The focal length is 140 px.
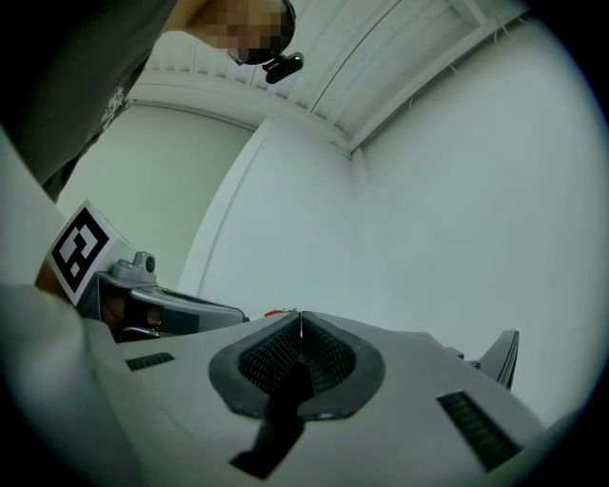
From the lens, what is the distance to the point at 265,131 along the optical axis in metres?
1.12

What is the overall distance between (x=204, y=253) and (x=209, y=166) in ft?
2.38

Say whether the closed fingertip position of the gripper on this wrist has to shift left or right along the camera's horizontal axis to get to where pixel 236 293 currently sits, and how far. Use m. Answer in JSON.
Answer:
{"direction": "left", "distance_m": 0.317}

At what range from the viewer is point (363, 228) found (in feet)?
3.54

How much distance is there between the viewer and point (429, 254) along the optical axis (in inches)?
25.18

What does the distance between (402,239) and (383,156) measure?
2.633ft

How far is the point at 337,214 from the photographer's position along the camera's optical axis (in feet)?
3.66

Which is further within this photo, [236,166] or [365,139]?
[365,139]

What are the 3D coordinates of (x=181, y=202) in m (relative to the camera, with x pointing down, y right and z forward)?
(-0.254, -0.795, 0.749)

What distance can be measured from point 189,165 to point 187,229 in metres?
0.53

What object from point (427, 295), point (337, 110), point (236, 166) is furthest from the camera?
point (337, 110)

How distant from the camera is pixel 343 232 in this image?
107.5 centimetres

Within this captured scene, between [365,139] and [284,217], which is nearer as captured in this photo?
[284,217]

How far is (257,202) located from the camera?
85.1cm

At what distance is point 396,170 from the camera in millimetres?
951

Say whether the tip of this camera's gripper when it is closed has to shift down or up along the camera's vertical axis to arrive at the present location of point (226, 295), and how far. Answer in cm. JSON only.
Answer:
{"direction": "down", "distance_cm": 20.3}

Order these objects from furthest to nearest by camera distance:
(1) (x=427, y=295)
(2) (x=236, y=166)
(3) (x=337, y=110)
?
1. (3) (x=337, y=110)
2. (2) (x=236, y=166)
3. (1) (x=427, y=295)

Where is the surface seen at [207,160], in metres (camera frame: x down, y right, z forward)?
(-0.635, -0.751, 0.914)

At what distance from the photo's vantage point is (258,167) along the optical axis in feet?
3.10

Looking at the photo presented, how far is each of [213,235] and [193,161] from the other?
725 millimetres

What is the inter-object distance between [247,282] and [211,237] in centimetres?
29.4

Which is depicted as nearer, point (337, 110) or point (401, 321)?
point (401, 321)

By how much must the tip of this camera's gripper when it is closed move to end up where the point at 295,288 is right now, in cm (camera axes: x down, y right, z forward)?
(20.8, -4.0, 66.0)

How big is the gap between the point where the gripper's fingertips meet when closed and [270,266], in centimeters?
67.4

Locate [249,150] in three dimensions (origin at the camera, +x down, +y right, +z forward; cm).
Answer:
(-70.0, -41.9, 96.5)

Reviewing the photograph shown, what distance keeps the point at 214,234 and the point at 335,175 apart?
1.17 m

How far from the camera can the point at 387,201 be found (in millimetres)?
976
